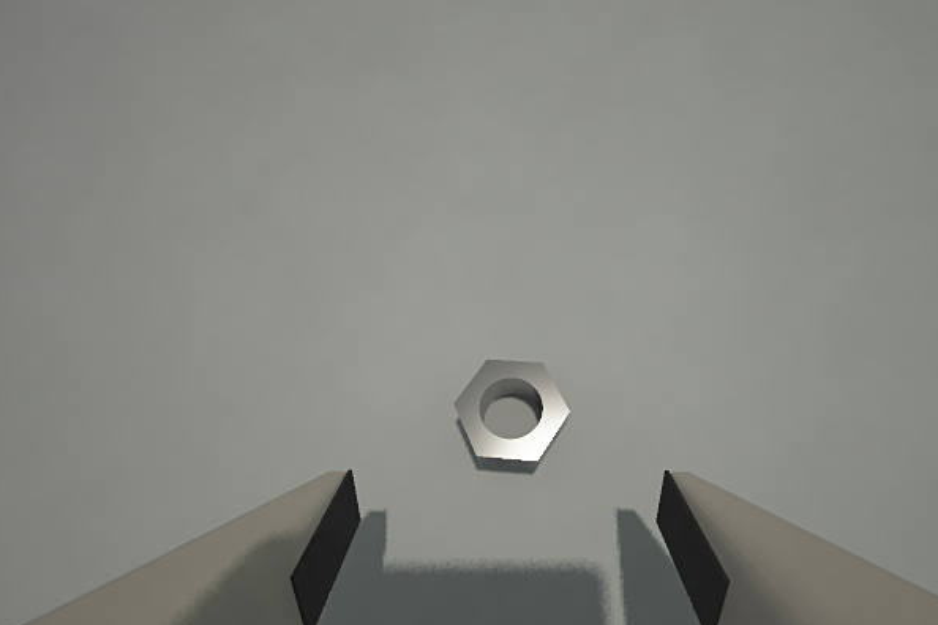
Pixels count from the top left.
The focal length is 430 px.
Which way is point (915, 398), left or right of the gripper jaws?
right

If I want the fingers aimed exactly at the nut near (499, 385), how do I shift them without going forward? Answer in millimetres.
2 left, 5 up

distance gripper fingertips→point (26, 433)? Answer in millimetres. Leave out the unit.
190

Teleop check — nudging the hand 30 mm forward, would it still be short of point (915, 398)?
Yes

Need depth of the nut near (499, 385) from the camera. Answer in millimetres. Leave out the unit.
146

